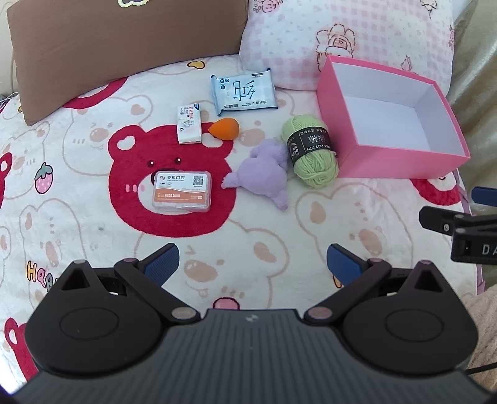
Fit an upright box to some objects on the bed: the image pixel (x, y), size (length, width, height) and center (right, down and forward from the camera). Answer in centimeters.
1. purple plush toy: [264, 173], [10.4, 10.1, 2.6], [2.5, -5.2, 36.4] cm
2. small white box: [189, 130], [7.8, 4.2, 2.3], [-10.6, -13.7, 39.0] cm
3. orange makeup sponge: [225, 128], [5.1, 3.1, 2.6], [-4.4, -12.4, 38.7] cm
4. blue wet wipes pack: [255, 90], [11.7, 6.4, 4.7], [-0.8, -20.4, 40.5] cm

